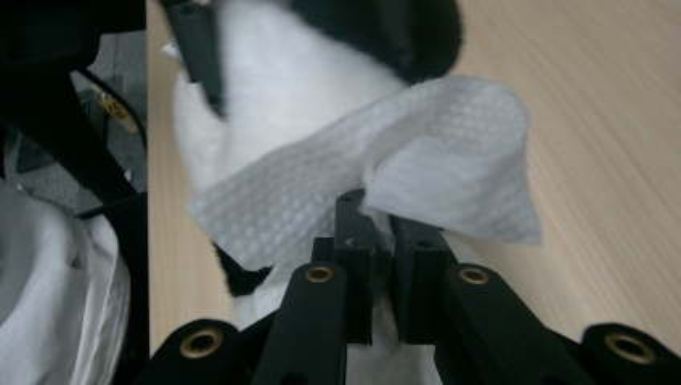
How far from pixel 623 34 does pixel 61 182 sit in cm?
145.9

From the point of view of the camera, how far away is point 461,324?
0.061 metres

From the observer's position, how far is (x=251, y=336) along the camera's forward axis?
0.207 ft

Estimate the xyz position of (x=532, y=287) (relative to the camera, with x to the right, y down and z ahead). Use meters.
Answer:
(0.126, 0.061, 0.225)

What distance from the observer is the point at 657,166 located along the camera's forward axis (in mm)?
253

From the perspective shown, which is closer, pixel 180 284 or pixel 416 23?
pixel 416 23

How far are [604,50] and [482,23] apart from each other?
0.108m

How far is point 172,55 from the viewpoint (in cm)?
36.4

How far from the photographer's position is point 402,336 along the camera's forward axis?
80 mm

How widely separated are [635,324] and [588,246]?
2.01 inches

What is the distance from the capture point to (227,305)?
0.795 ft

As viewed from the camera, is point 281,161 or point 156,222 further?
point 156,222

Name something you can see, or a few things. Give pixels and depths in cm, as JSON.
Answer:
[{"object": "white wet wipe", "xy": [386, 175], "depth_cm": 9.4}]

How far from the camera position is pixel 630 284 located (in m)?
0.220

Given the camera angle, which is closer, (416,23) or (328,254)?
(328,254)

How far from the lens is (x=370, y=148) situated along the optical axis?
0.322ft

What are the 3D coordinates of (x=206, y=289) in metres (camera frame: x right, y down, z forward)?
(-0.095, 0.069, 0.249)

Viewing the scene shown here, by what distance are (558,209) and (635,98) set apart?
12.7 centimetres
